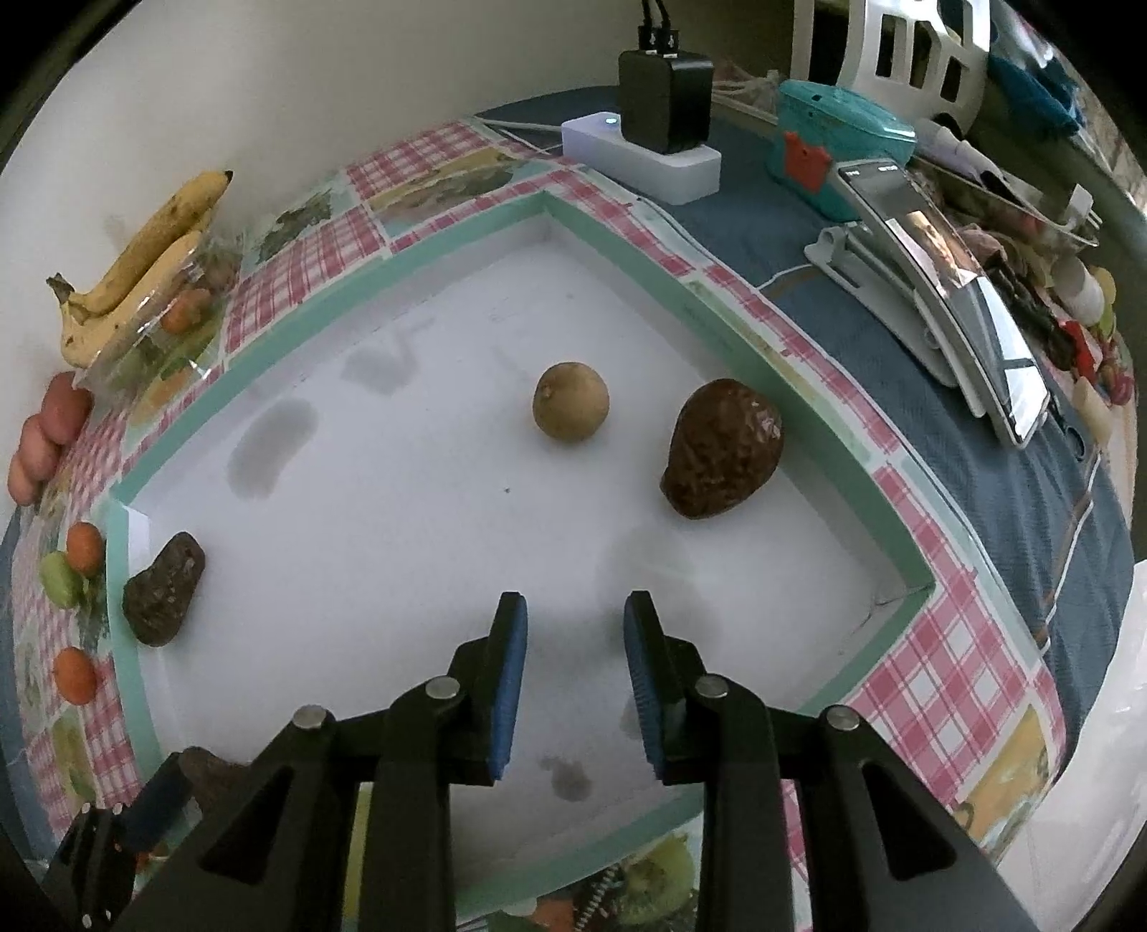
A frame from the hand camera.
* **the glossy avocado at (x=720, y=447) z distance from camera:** 12.0cm
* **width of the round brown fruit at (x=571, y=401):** 2.5cm
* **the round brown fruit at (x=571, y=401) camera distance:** 13.7cm
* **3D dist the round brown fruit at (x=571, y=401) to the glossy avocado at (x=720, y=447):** 4.9cm
